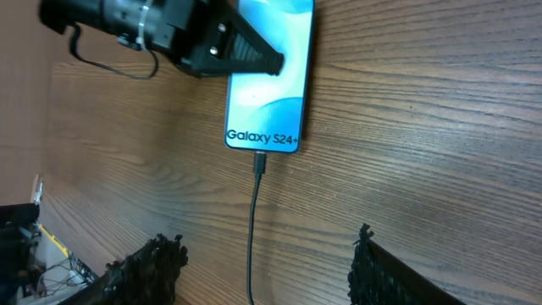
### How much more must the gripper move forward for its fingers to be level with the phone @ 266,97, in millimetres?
About 201 mm

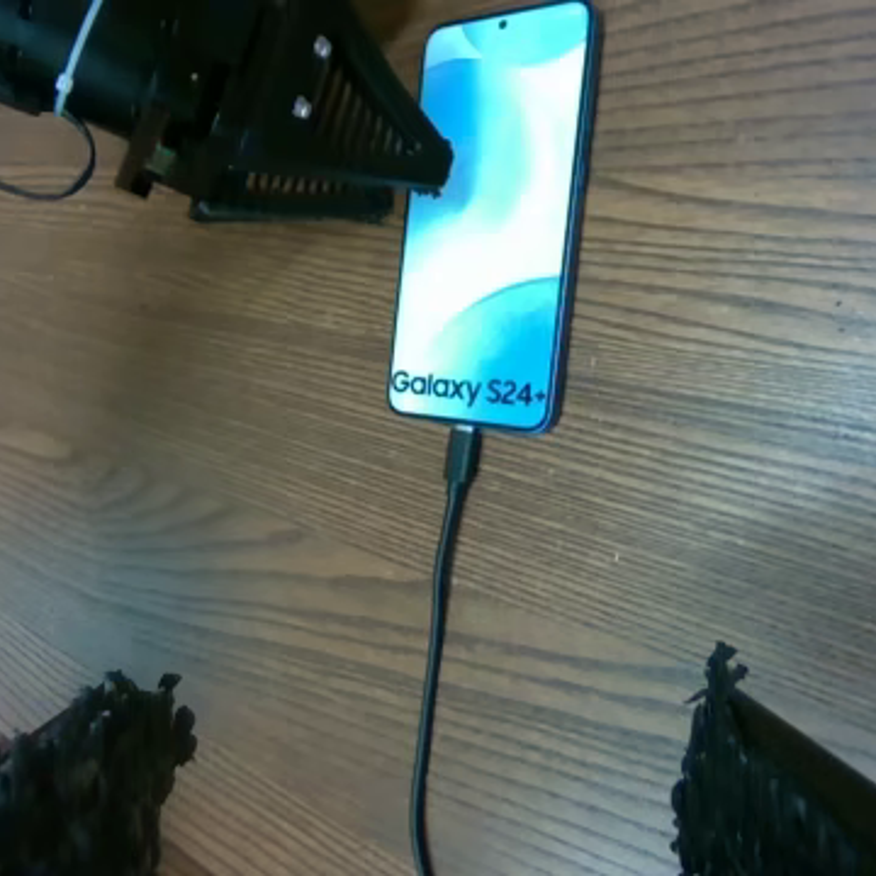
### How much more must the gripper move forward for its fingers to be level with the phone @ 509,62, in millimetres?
About 256 mm

